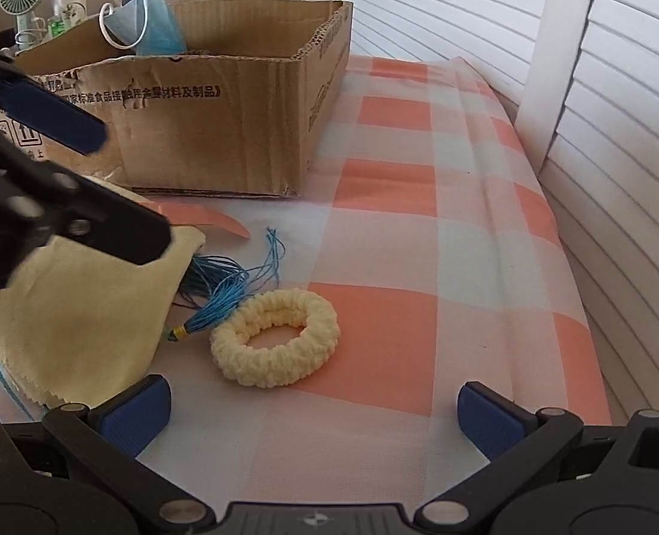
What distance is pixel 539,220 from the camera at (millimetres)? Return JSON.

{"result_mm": 233}

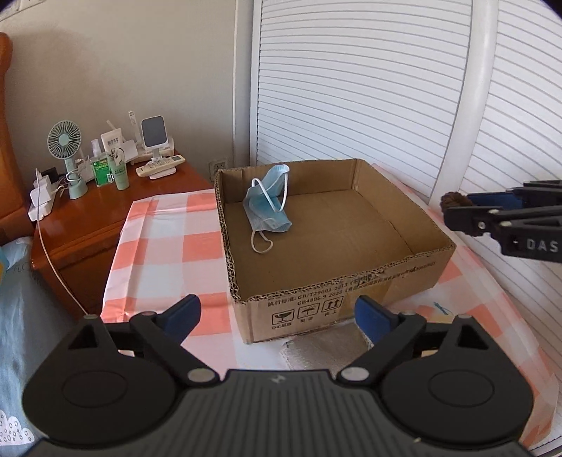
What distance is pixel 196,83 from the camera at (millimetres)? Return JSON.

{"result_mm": 775}

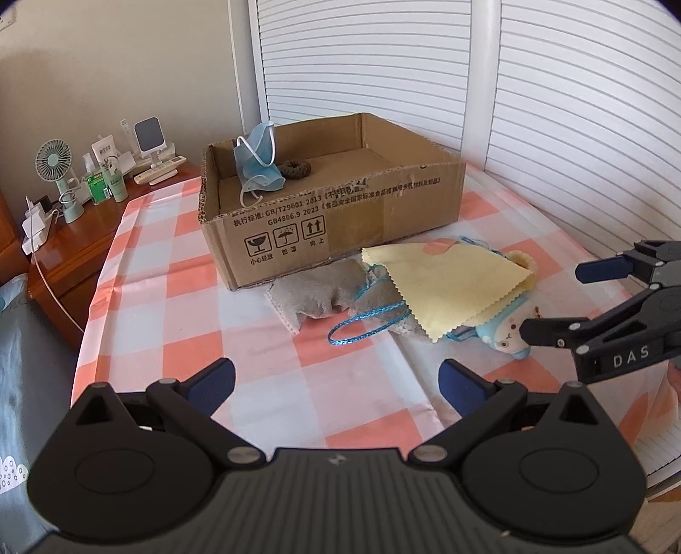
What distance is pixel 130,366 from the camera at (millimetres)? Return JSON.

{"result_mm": 217}

